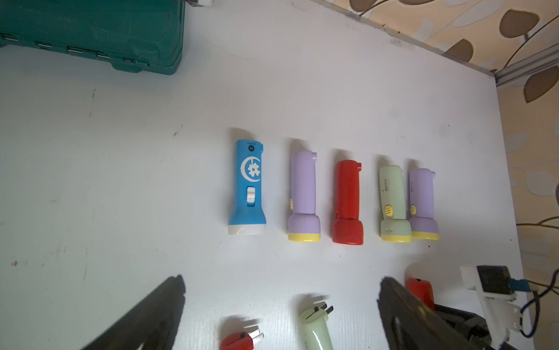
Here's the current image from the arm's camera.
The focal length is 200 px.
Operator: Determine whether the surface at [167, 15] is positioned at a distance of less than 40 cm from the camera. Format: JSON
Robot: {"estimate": true}
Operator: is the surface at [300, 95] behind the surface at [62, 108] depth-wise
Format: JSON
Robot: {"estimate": true}
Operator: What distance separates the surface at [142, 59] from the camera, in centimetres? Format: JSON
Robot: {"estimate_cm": 23.0}
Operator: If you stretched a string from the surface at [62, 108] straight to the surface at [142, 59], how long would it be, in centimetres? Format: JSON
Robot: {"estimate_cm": 10.4}
